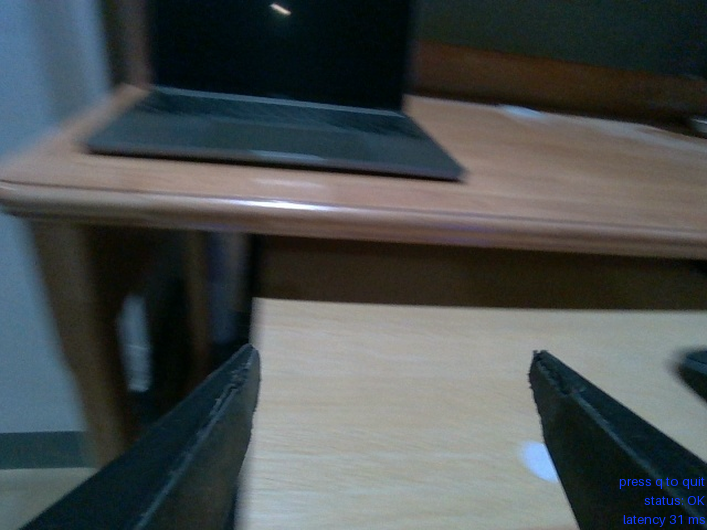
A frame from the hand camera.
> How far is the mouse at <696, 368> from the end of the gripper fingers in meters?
0.342 m.
